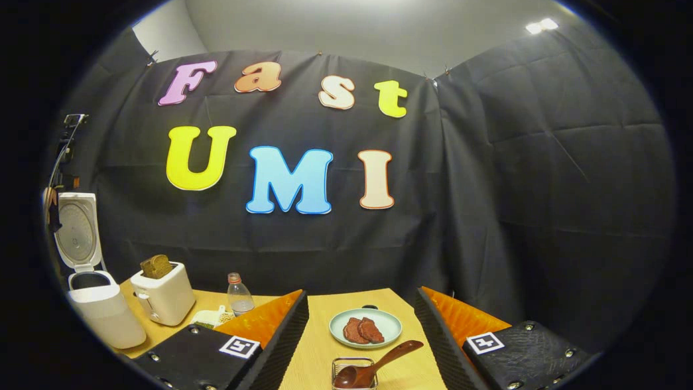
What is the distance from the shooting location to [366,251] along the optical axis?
2.992ft

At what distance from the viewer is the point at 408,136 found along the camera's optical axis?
1053 millimetres

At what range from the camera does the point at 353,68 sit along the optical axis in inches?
41.25

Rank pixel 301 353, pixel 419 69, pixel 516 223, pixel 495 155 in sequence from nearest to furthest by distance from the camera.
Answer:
1. pixel 301 353
2. pixel 516 223
3. pixel 495 155
4. pixel 419 69

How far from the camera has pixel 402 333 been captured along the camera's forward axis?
0.450 meters

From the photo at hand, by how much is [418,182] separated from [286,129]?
694 mm

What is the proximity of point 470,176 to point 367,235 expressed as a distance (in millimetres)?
583

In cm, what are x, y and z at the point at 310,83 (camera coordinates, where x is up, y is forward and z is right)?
(65.7, 95.6, -19.2)

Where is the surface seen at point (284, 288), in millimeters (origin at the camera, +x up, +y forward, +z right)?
(-445, 802, -270)

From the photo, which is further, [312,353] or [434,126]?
[434,126]

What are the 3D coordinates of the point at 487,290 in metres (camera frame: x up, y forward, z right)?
(-0.459, 0.676, 0.596)

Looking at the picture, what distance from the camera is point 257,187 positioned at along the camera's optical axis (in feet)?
2.714

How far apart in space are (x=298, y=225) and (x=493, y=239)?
83.4 centimetres

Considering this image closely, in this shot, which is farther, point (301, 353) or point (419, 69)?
point (419, 69)

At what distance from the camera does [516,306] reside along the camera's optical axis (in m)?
0.532

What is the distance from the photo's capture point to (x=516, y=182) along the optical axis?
0.664 metres

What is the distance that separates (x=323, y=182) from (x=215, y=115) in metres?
0.636

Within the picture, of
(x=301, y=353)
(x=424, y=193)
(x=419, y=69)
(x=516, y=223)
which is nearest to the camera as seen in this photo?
(x=301, y=353)

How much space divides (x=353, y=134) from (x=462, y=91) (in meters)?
0.755

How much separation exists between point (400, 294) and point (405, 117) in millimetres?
1050

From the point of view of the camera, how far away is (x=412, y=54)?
4.981 feet

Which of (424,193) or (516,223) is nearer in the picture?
(516,223)

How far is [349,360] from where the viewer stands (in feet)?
1.144
